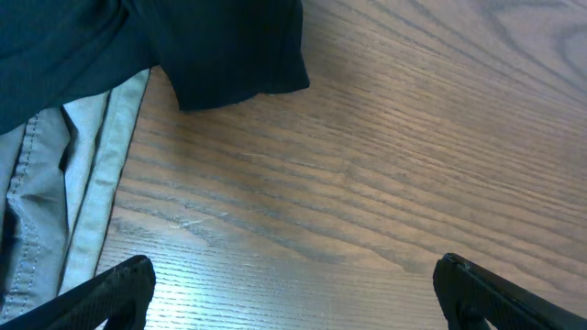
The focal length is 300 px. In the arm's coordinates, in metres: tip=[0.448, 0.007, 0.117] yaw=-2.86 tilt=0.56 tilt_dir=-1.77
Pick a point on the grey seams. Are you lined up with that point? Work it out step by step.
Grey seams: at (55, 183)
Going straight down, the gripper lands at: (246, 217)
Gap right in the picture ≈ -0.110 m
Gap up in the picture ≈ 0.025 m
Picture right, in the arm's axes = (cos(yaw), sin(yaw)) = (cos(-2.86), sin(-2.86)) = (-0.961, -0.278)
Picture up, in the arm's axes = (-sin(yaw), cos(yaw)) = (0.278, -0.961)
Move = gap right * picture right + gap up * picture up = -0.110 * (-0.961, -0.278) + 0.025 * (0.278, -0.961) = (0.113, 0.007) m
Goal = tip + move = (0.448, 0.007) + (0.113, 0.007) = (0.561, 0.014) m
Length of the move = sqrt(0.113^2 + 0.007^2) = 0.113 m
Lined up (within 0.02 m)? 0.113 >= 0.02, so no
